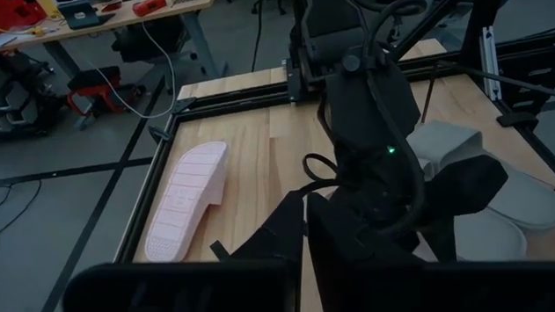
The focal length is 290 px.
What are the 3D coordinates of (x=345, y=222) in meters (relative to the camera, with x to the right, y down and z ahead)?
(0.019, 0.018, 0.078)

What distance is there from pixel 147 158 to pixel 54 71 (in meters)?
1.94

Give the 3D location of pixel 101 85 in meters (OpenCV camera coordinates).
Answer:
(-1.518, -0.608, 2.450)

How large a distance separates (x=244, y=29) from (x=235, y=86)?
2.84 m

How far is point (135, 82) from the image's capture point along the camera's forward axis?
2845 millimetres

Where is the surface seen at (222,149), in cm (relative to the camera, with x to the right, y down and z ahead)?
(-10.7, -1.2, 56.1)

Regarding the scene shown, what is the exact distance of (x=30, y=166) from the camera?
90.70 inches

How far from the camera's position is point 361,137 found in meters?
0.21

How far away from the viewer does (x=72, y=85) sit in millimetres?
2499

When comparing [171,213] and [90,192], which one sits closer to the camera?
[171,213]

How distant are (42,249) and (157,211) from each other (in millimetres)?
1710

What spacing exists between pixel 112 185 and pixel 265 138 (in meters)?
1.71

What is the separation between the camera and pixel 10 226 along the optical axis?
6.129 ft

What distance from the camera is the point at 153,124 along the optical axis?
2.38 m

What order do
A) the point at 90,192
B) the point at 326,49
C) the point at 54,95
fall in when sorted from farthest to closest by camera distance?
the point at 54,95, the point at 90,192, the point at 326,49

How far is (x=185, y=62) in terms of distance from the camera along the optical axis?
2.96 m

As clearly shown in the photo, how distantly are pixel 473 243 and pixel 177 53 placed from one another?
8.877 feet

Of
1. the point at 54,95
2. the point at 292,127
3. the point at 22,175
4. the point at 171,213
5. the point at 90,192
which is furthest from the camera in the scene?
the point at 54,95

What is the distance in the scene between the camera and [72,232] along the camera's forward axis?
1.73 metres

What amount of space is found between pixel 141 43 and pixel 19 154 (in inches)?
56.50

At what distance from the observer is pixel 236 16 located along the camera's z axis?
370.2 centimetres

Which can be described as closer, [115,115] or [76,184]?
[76,184]

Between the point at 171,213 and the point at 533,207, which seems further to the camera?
the point at 171,213
